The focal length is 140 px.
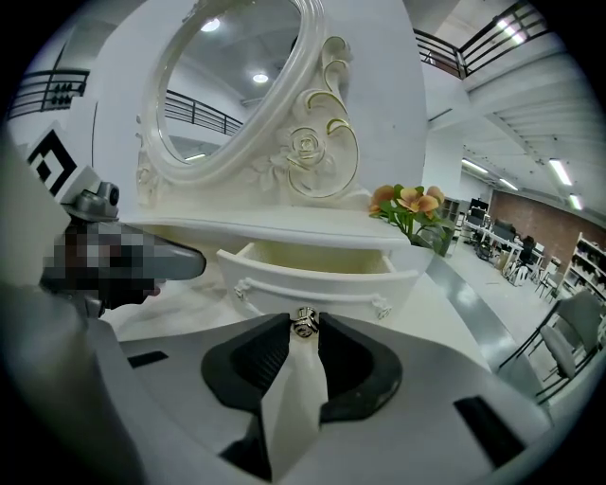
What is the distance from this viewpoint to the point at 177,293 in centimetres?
15.6

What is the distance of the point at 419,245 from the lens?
0.166 m

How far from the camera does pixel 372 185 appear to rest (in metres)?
0.237

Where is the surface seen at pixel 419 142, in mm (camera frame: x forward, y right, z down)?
(195, 221, -192)

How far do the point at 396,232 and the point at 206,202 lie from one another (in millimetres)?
350

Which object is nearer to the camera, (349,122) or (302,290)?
(302,290)

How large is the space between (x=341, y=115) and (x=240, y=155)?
0.594 feet

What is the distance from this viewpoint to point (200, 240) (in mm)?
289

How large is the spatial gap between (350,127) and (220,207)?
11.05 inches

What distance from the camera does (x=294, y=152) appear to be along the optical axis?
0.650ft

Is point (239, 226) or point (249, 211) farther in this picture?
point (249, 211)

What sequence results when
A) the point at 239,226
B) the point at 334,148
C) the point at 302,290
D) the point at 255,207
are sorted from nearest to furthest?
1. the point at 302,290
2. the point at 239,226
3. the point at 334,148
4. the point at 255,207

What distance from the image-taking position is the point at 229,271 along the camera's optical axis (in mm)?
121

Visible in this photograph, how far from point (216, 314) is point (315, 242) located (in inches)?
5.43

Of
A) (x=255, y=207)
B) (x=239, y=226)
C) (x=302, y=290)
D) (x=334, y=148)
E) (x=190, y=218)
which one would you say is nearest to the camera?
(x=302, y=290)

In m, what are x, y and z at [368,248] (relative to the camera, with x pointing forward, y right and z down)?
(0.122, 0.058, 0.005)

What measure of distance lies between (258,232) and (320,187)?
0.144 meters

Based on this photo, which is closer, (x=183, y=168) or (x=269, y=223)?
(x=269, y=223)

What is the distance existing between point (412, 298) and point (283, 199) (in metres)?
0.259

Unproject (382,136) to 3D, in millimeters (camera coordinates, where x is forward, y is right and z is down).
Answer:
(203, 139, -189)

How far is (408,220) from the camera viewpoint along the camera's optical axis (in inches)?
6.30

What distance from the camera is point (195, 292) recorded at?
165 millimetres

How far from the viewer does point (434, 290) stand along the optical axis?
175mm
